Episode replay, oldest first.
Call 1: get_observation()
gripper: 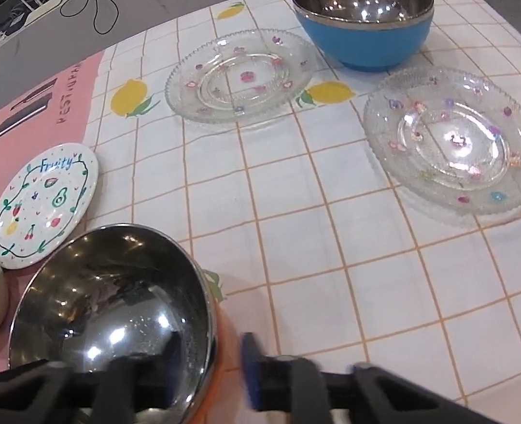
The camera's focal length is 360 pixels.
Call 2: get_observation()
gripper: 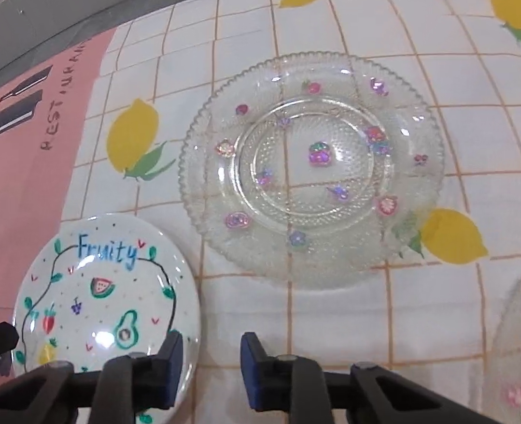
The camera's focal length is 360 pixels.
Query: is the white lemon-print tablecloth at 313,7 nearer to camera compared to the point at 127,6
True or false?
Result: true
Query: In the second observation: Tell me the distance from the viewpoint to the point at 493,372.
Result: about 14 cm
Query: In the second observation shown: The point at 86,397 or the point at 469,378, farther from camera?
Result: the point at 469,378
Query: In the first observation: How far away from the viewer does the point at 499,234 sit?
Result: about 21 cm
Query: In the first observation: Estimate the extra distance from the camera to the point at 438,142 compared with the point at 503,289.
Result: about 7 cm
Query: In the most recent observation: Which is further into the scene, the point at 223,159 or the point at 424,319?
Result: the point at 223,159
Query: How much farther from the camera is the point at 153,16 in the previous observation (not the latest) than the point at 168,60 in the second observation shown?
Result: 104 cm
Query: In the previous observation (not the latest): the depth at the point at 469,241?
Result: about 21 cm
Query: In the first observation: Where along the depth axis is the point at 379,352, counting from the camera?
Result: about 19 cm
